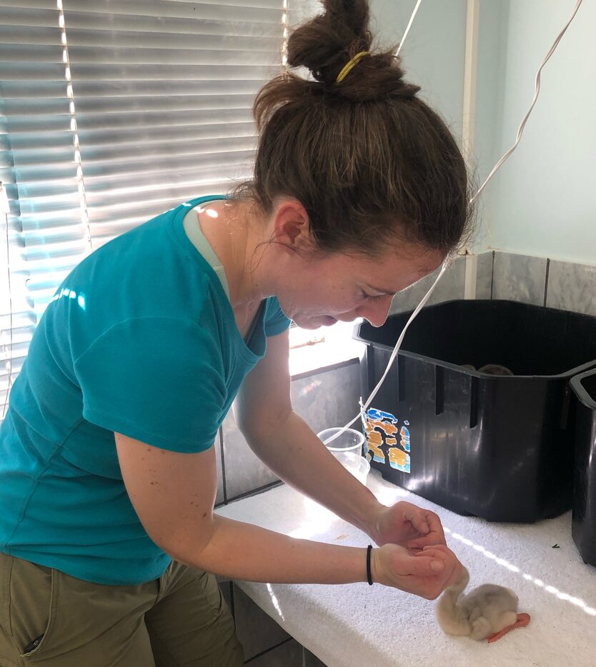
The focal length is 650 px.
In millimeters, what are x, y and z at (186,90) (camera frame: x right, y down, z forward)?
(-179, -389, 1037)

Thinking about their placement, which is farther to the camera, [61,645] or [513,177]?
[513,177]

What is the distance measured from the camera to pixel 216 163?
3.63 ft

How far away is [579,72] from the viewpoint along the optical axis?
4.09ft

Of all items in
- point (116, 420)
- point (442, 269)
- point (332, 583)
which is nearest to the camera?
point (116, 420)

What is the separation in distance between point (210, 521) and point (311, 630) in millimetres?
310

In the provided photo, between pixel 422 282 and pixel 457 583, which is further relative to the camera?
pixel 422 282

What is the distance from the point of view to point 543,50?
1.30 m

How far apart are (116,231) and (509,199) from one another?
34.0 inches

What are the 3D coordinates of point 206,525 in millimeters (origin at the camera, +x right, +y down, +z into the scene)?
(-98, 207, 698)

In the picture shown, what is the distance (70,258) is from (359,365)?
0.60 meters

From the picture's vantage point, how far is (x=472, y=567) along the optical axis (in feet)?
3.14

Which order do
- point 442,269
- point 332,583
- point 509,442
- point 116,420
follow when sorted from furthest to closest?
1. point 442,269
2. point 509,442
3. point 332,583
4. point 116,420

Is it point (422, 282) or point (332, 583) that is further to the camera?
point (422, 282)

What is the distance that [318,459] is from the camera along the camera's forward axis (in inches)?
37.7

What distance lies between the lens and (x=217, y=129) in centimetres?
109

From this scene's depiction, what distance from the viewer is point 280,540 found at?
75 centimetres

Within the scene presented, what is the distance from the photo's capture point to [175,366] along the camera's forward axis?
0.62 meters

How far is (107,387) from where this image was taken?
0.62 metres

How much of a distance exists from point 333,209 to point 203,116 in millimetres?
524

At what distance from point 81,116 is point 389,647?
845 millimetres

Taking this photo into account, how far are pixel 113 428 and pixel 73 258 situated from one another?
0.46 m

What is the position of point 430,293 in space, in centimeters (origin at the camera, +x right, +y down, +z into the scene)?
(26, -8, 127)
